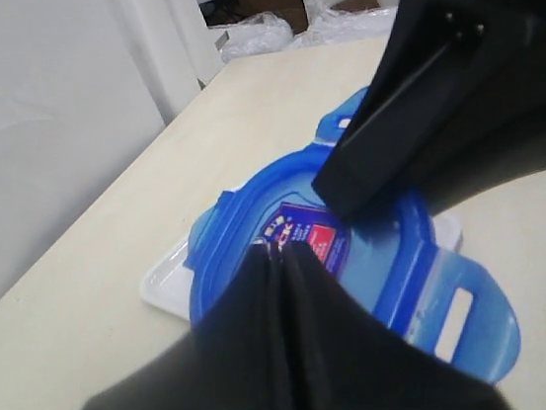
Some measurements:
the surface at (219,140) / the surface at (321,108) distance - 16 cm
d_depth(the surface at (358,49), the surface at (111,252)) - 29 cm
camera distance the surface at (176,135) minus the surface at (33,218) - 17 cm
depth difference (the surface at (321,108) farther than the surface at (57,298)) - 18 cm
